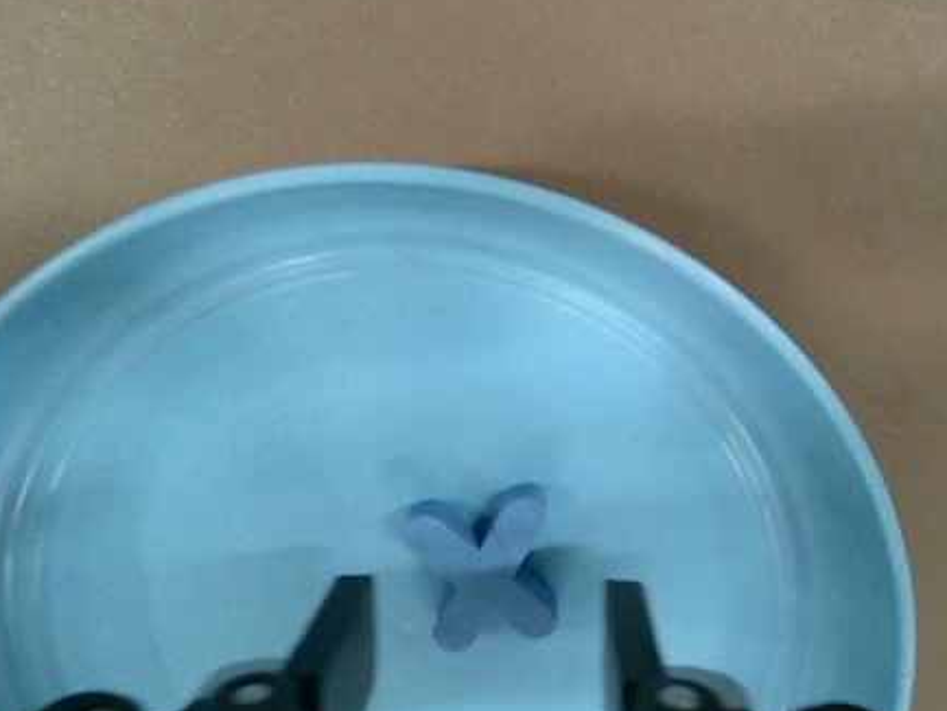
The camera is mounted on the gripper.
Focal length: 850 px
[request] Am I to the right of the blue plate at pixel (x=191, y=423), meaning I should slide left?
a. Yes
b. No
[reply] a. Yes
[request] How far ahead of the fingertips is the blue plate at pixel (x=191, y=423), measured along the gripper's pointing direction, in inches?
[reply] 0.3 in
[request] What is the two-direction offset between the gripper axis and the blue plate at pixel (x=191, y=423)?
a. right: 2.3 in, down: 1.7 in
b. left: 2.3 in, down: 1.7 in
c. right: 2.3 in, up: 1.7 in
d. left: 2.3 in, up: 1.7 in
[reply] d. left: 2.3 in, up: 1.7 in
